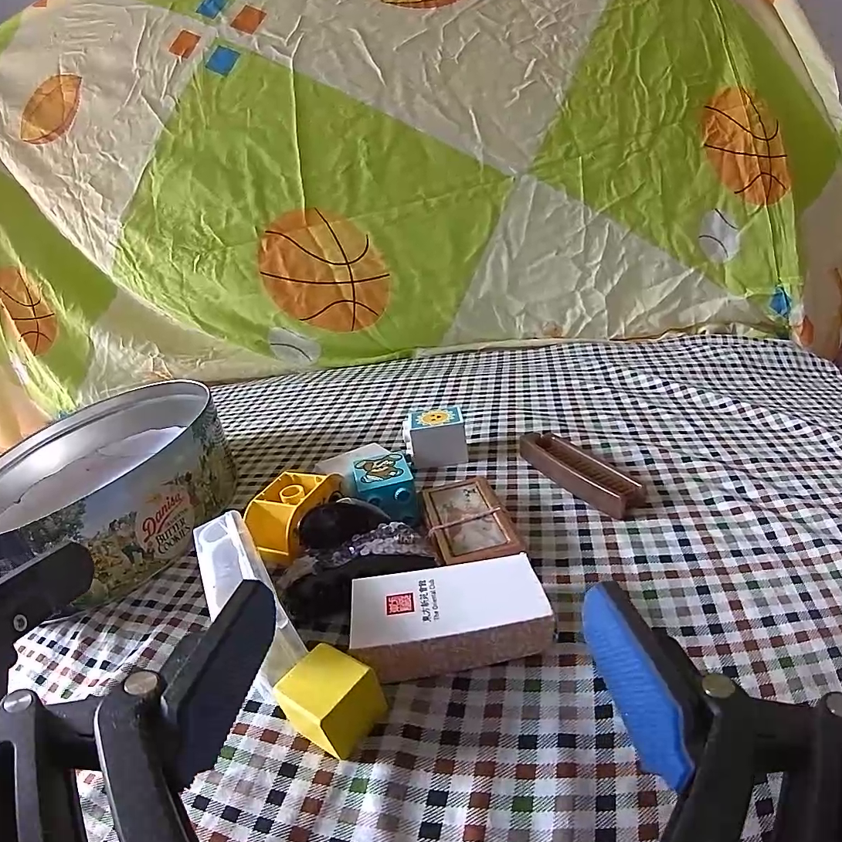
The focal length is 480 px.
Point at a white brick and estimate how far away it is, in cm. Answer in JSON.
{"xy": [438, 433], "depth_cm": 32.4}
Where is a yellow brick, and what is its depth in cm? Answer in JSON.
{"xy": [291, 510], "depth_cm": 23.0}
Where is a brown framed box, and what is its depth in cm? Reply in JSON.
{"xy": [473, 522], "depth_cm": 24.1}
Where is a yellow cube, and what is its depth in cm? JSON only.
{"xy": [334, 696], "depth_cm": 14.1}
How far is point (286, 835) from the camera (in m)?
0.116
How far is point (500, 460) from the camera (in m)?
0.331
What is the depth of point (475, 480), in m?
0.276
